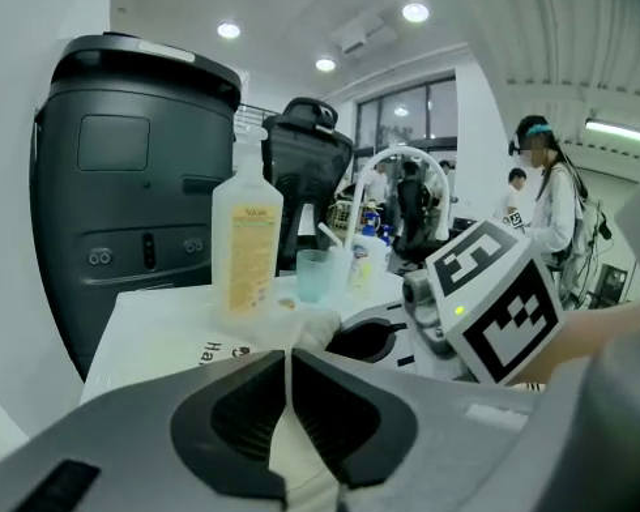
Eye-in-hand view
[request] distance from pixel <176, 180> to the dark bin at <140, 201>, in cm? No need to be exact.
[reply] 10 centimeters
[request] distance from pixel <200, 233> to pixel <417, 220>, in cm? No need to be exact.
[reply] 168 centimeters
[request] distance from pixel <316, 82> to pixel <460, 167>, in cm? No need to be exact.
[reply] 468 centimeters
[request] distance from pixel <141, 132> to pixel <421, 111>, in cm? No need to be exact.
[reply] 614 centimeters
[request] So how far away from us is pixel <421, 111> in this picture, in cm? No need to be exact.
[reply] 430 centimeters
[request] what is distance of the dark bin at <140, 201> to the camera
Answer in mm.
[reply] 320 millimeters
